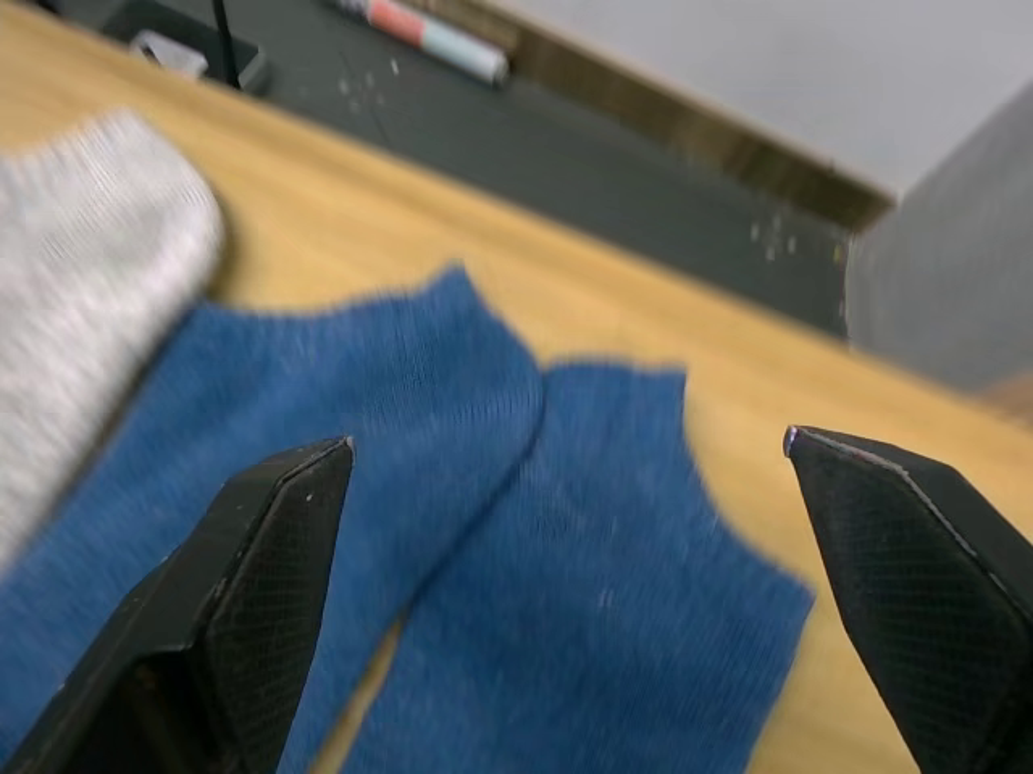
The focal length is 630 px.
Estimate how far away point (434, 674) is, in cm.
14.2
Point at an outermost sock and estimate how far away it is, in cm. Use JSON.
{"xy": [108, 218], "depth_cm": 17.6}
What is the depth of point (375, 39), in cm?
98.7
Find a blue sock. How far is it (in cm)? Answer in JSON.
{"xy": [601, 629], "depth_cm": 15.0}
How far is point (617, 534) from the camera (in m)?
0.159
